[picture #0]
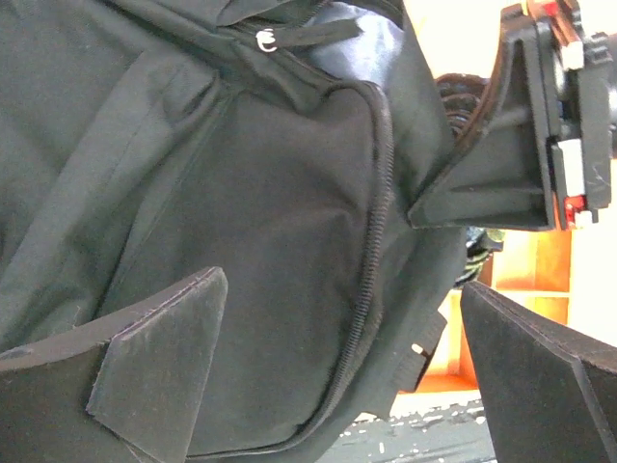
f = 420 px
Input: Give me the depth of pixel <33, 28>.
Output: 25.6 centimetres
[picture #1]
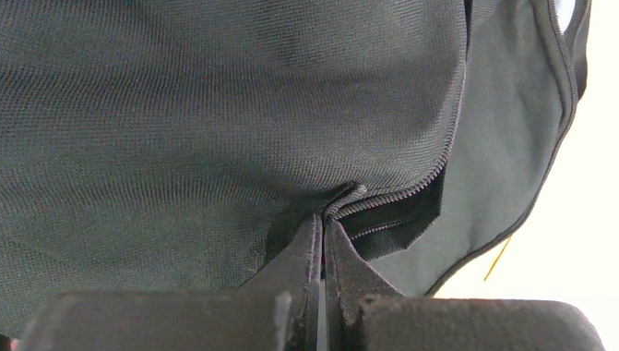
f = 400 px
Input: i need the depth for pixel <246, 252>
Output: 14.6 centimetres
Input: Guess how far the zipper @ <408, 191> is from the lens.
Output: 15.3 centimetres
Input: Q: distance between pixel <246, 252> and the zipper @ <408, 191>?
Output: 6.5 centimetres
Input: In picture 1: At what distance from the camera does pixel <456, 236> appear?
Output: 30.7 centimetres
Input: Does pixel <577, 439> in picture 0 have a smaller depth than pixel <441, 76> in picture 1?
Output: yes
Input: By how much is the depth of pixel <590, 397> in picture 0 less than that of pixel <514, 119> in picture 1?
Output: 20.7 centimetres
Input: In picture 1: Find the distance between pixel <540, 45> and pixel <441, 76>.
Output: 15.0 centimetres
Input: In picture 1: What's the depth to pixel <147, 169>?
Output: 12.3 centimetres
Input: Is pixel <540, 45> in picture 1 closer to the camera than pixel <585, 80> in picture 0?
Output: no
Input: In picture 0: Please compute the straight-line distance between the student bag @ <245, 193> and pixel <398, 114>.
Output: 9.9 centimetres
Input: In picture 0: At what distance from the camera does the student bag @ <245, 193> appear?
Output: 24.9 centimetres
